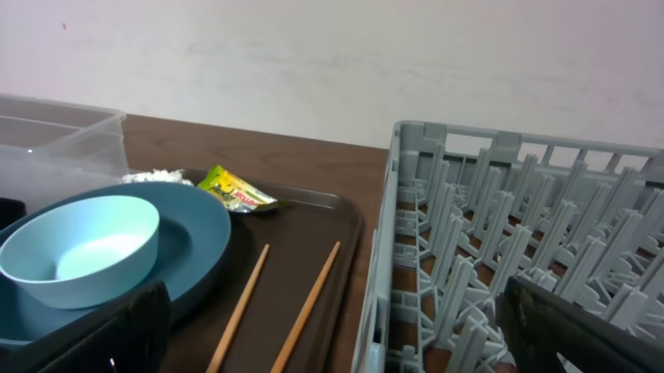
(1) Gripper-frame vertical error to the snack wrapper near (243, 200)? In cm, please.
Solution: Down by 12.1 cm.
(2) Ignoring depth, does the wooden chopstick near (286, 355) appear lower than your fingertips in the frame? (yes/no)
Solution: Yes.
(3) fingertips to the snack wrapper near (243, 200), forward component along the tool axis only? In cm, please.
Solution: Around 30.1 cm.
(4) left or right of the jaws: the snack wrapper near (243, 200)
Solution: Left.
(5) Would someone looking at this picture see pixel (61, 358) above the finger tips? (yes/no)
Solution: No.
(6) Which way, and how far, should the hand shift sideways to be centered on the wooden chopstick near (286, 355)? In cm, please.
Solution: Left by 3.3 cm.
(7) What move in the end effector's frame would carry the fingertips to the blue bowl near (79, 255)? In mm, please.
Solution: Left by 246 mm, then down by 127 mm, then forward by 195 mm.
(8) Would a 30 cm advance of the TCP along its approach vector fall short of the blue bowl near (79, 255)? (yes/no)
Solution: No.
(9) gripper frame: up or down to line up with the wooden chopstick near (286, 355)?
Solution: Down.
